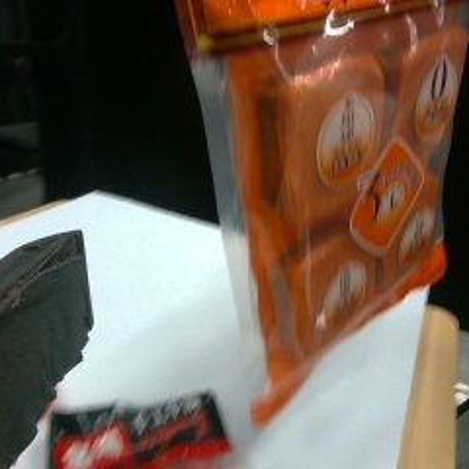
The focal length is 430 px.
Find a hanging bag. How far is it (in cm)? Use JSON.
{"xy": [339, 186], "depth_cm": 18.3}
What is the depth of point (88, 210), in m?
0.603
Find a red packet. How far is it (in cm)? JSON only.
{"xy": [137, 440], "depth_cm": 25.6}
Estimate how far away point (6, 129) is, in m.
1.743
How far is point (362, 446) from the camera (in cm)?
28.8
